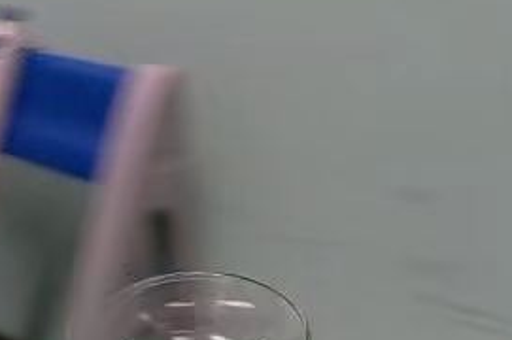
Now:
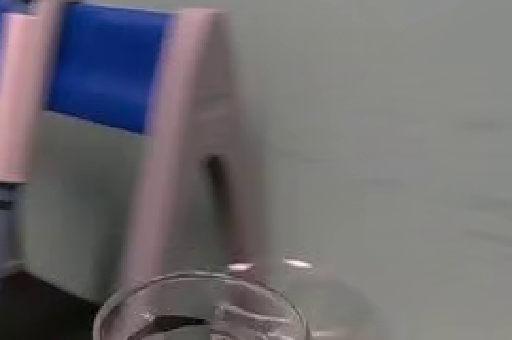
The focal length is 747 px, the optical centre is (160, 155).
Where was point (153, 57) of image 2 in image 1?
[105, 109]
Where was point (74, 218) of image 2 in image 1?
[10, 259]
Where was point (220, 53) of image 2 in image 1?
[174, 111]
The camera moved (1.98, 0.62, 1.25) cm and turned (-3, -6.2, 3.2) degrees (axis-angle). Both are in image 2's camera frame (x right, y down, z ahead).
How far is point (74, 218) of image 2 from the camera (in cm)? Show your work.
In image 1: (10, 259)
Lens distortion: small
Corrected for the turn = (10, 259) rotated by (3, 6.2, -3.2) degrees = (98, 224)
Parallax in x = 98 - 74 = 24 px
Pixels from centre = 98 - 160 = -62 px
Depth = (focal length * move right - pixels from centre * move ahead) / parallax = (747 * 1.98 - (-62) * 1.25) / 24 = (1479.06 - (-77.5)) / 24 = 1556.56 / 24 = 64.9 cm
